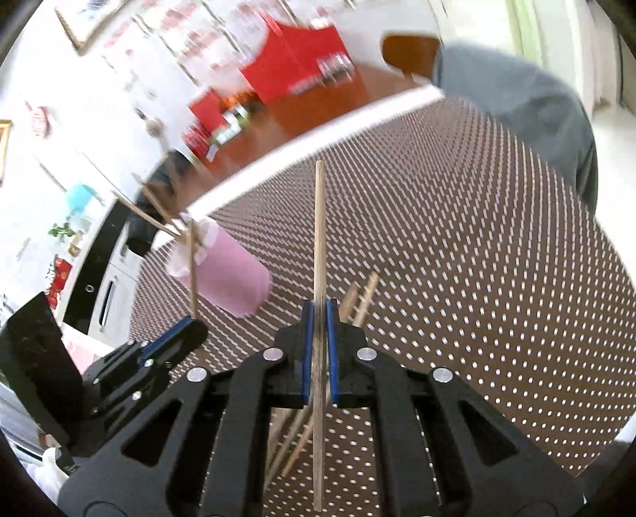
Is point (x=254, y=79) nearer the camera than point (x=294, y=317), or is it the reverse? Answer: Closer: point (x=294, y=317)
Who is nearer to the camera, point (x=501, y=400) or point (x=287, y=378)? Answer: It looks like point (x=287, y=378) is nearer.
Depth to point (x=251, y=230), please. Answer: I'd estimate 39.6 cm.
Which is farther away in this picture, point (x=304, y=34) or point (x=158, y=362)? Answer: Farther: point (x=304, y=34)
